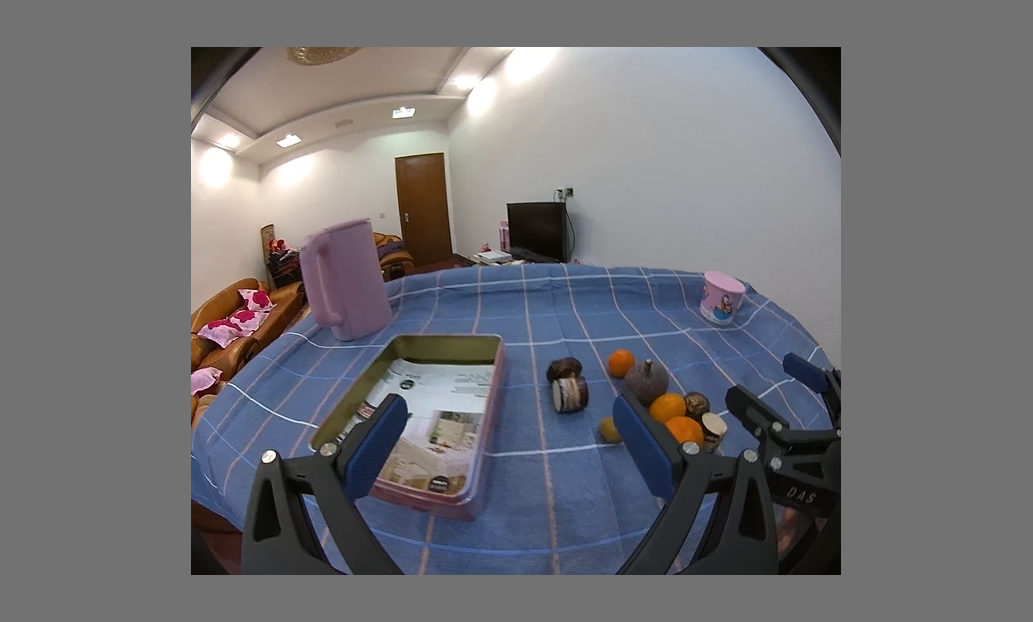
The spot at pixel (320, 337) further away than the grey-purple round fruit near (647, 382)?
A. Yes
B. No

A. Yes

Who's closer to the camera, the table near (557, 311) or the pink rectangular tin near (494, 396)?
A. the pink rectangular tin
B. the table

A. the pink rectangular tin

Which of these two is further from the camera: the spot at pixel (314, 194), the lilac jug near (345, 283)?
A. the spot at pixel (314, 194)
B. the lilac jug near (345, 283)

A. the spot at pixel (314, 194)

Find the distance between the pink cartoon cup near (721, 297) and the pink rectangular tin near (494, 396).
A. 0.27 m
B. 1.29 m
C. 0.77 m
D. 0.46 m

D. 0.46 m

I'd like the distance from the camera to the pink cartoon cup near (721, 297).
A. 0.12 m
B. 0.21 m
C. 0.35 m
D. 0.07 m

C. 0.35 m

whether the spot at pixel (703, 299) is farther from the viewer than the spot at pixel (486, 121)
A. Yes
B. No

B. No

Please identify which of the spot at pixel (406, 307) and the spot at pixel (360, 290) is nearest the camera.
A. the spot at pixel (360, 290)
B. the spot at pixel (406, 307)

A. the spot at pixel (360, 290)

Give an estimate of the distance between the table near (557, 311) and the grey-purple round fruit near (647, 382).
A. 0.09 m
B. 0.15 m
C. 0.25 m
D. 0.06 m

C. 0.25 m

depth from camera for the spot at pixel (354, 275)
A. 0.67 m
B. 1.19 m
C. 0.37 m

C. 0.37 m

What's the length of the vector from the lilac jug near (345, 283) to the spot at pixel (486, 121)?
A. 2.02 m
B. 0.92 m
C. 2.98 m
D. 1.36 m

C. 2.98 m

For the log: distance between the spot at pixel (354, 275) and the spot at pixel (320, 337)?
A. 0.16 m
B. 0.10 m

A. 0.16 m

